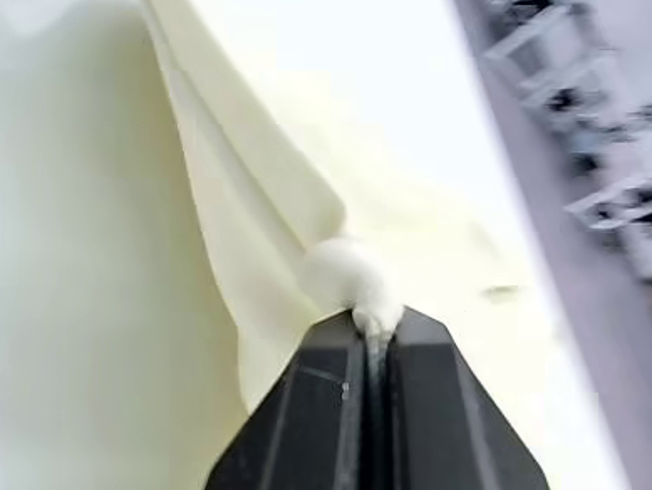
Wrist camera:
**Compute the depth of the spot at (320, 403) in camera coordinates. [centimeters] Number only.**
6

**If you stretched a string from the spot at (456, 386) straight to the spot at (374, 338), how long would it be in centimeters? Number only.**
2

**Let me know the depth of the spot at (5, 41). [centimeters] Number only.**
20

